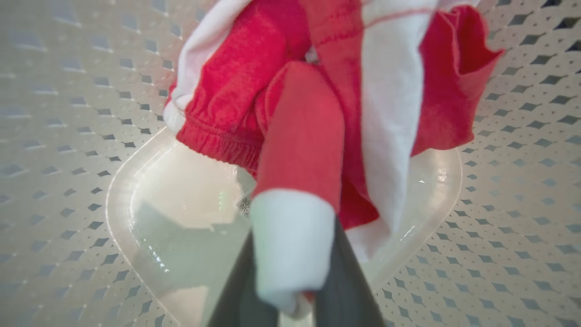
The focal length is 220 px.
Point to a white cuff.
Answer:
[293, 242]

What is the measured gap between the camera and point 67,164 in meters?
0.097

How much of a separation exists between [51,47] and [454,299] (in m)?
0.232

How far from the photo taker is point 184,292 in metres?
0.157

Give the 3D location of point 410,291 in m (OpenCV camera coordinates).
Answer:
(0.090, 0.101, 0.162)

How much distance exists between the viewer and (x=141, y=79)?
96 mm

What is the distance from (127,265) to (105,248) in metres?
0.018

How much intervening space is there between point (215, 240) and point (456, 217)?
196 mm

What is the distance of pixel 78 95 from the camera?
8.0 cm

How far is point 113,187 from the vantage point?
13.2 centimetres

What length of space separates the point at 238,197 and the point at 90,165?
9.2 centimetres

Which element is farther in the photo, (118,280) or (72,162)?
(118,280)

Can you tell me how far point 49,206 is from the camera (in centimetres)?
9.6

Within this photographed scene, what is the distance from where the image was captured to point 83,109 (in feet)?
0.282

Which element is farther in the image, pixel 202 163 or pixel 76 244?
pixel 202 163

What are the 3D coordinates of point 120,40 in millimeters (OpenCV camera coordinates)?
(-59, -40, 75)

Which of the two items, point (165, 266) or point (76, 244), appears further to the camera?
point (165, 266)

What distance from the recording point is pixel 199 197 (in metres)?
0.166
